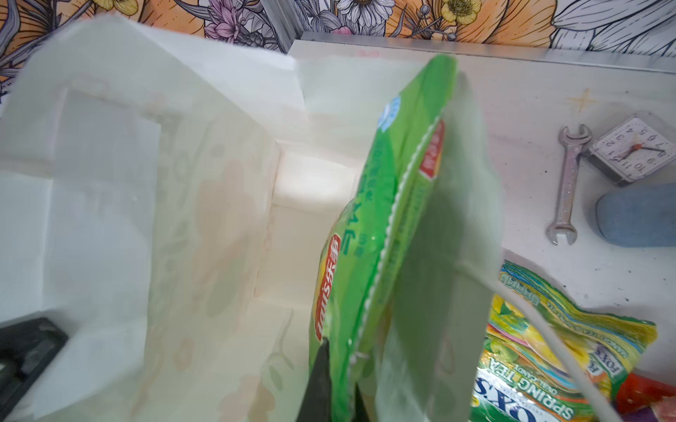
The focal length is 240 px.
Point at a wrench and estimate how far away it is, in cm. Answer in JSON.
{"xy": [574, 142], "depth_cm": 30.0}
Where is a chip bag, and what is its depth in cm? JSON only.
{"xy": [524, 389], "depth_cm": 23.6}
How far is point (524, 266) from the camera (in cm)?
28.6
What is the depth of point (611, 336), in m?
0.23
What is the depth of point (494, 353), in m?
0.25
